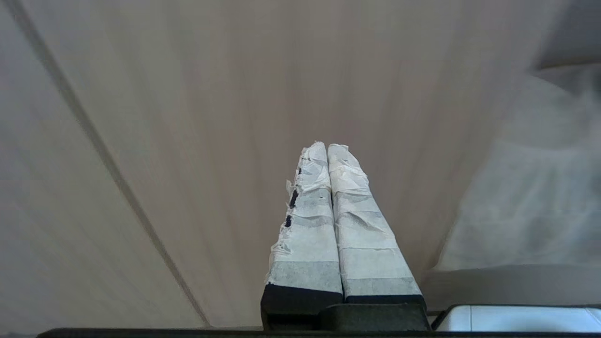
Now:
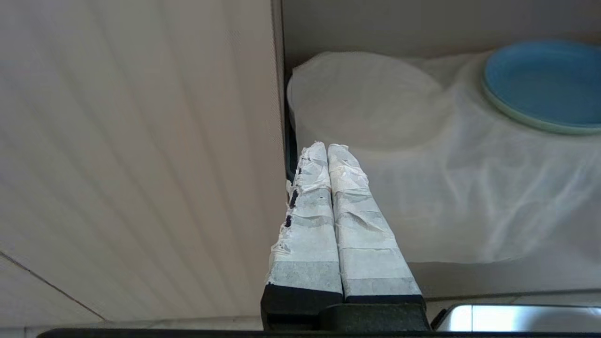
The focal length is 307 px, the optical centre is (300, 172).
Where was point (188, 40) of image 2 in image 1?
[475, 32]
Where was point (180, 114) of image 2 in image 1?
[423, 103]
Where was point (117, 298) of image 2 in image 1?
[238, 298]
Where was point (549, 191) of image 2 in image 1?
out of view
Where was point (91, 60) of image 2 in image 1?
[376, 49]
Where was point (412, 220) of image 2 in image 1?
[561, 217]
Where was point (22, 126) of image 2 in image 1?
[271, 113]
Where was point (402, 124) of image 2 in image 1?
[546, 125]
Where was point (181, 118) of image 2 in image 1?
[421, 108]
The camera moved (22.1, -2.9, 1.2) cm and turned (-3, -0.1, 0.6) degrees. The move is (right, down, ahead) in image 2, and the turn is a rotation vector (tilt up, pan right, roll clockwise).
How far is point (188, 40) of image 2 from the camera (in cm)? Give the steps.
In image 1: (475, 32)
Lens distortion: small
Without the rotation = (475, 32) rotated by (3, 0.1, -0.6) degrees = (479, 10)
Shift in x = 479 − 188 = 291 px
Pixels from centre = 479 − 300 = 179 px
Depth = (focal length × move right − pixels from centre × move ahead) ÷ shift = (307 × 22.1 − 179 × 1.2) ÷ 291 = (6784.7 − 214.8) ÷ 291 = 6569.9 ÷ 291 = 22.6 cm
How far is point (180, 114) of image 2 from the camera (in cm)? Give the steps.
In image 1: (423, 103)
Lens distortion: small
Without the rotation = (423, 103) rotated by (3, 0.1, -0.6) degrees = (424, 85)
Shift in x = 424 − 180 = 244 px
Pixels from centre = 424 − 300 = 124 px
Depth = (focal length × move right − pixels from centre × move ahead) ÷ shift = (307 × 22.1 − 124 × 1.2) ÷ 244 = (6784.7 − 148.8) ÷ 244 = 6635.9 ÷ 244 = 27.2 cm
